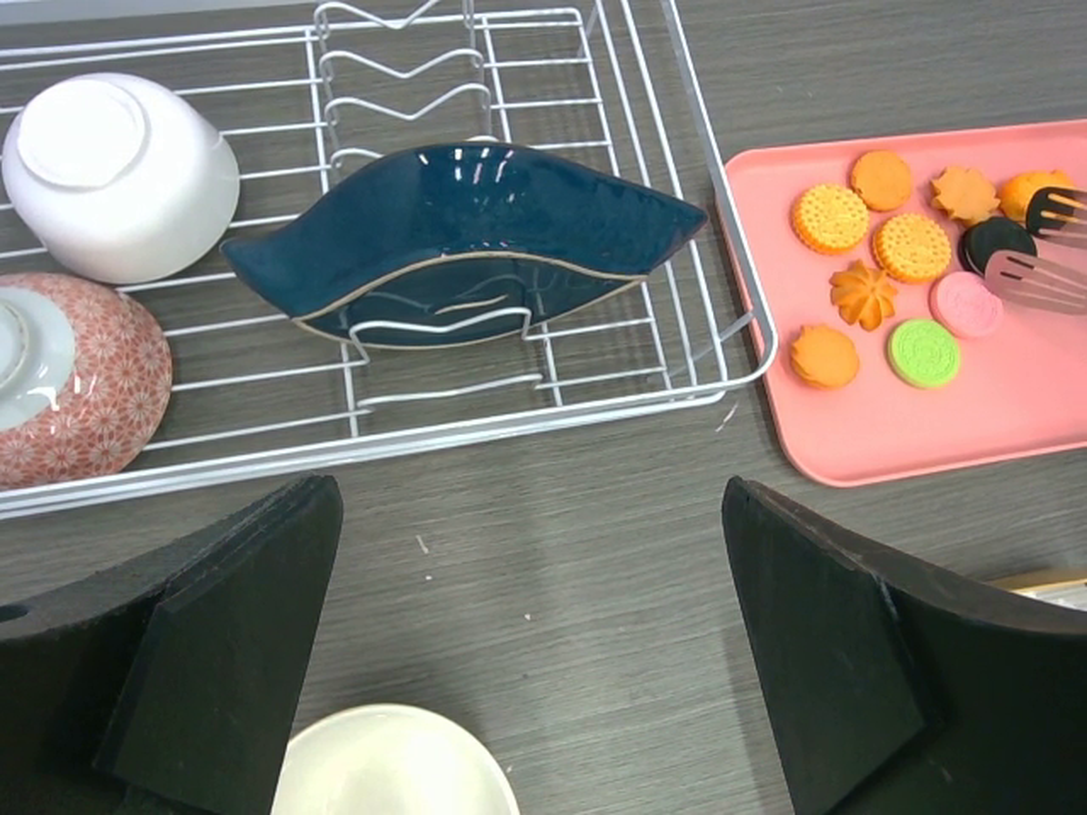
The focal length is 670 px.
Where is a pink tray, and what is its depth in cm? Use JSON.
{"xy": [1016, 399], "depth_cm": 40.5}
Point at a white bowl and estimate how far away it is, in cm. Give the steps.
Pixel: (119, 174)
Opposite edges: (48, 247), (190, 106)
Span in pixels = √((190 - 48)² + (247 - 106)²) = 200 px
True span ≈ 9.8 cm
Distance = focal length · true span / span in pixels = 670 · 9.8 / 200 = 32.8 cm
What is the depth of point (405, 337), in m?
0.316
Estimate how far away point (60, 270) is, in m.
0.360
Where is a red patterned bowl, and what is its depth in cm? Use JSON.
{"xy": [85, 355], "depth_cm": 29.7}
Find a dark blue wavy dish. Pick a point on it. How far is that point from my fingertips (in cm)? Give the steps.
Where the fingertips would meet: at (530, 493), depth ≈ 14.9 cm
Dark blue wavy dish: at (444, 236), depth ≈ 25.4 cm
Forward = object depth - fingertip depth = 25.4 - 14.9 = 10.5 cm
Right of the fingertips ≈ -3.5 cm
Down from the fingertips ≈ -8.5 cm
Straight-line distance = √(forward² + right² + down²) = √(10.5² + (-3.5)² + (-8.5)²) = 14.0 cm
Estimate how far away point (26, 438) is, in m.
0.284
